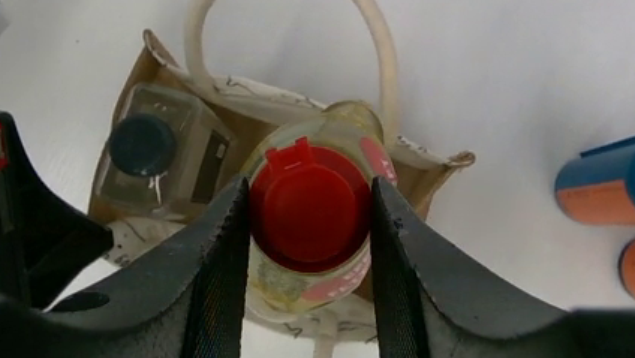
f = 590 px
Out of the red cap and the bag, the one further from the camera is the bag.
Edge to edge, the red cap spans 0.028m.
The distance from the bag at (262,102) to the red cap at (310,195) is 0.266m.
